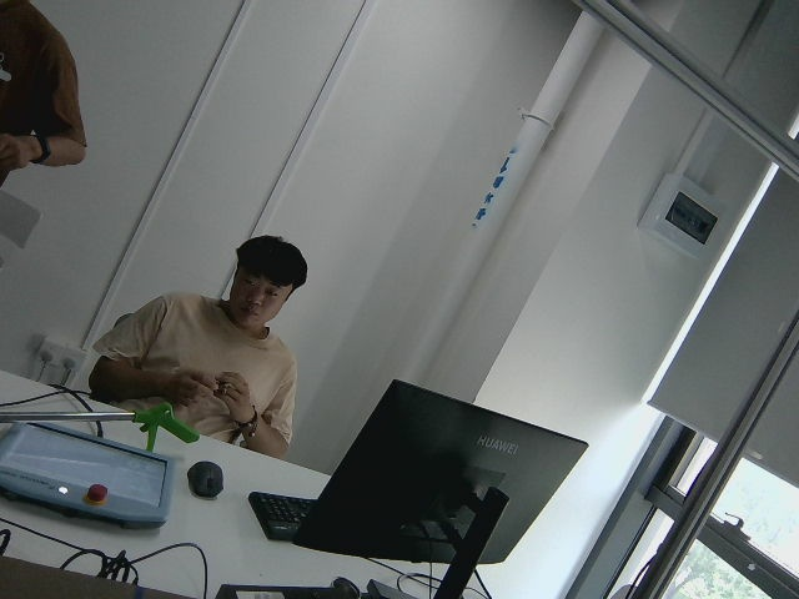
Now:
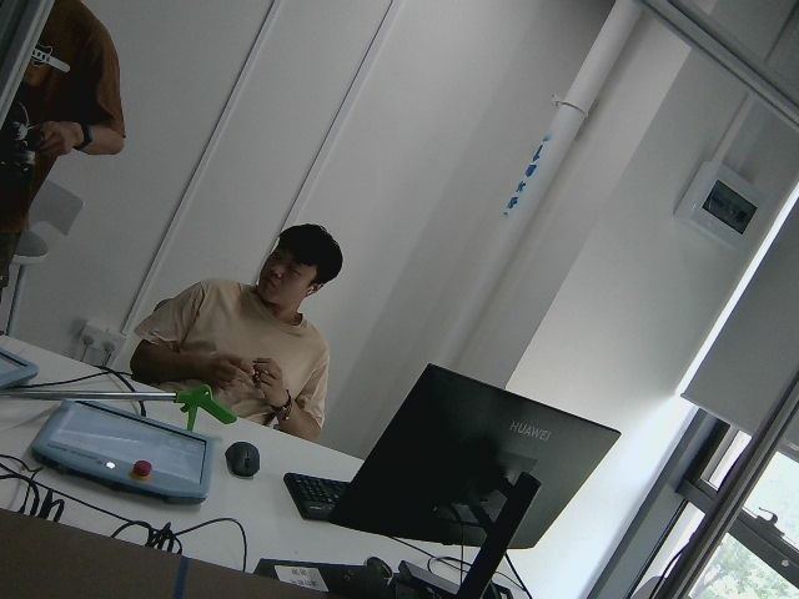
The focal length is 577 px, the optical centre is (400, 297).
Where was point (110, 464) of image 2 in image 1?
[63, 489]
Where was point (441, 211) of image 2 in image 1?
[410, 222]
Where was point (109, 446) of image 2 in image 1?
[62, 469]
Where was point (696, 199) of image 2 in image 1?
[659, 210]
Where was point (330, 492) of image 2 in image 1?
[296, 511]
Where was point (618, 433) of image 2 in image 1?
[586, 444]
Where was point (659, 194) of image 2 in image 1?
[624, 205]
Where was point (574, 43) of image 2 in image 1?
[540, 56]
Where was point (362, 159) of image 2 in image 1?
[330, 170]
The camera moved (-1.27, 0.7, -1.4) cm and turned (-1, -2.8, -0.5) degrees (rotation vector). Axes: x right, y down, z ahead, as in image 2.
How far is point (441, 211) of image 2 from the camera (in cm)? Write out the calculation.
In image 1: (410, 222)
Lens distortion: small
With the camera's turn undone = (410, 222) rotated by (1, 2.8, 0.5) degrees = (439, 212)
Disparity in x = 439 - 441 = -2 px, too small to triangulate
Depth ~ 275.1 cm
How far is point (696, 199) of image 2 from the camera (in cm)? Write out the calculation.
In image 1: (659, 210)
Lens distortion: small
With the camera's turn undone = (659, 210) rotated by (1, 2.8, 0.5) degrees = (695, 200)
Disparity in x = 695 - 696 = -1 px, too small to triangulate
Depth ~ 220.2 cm
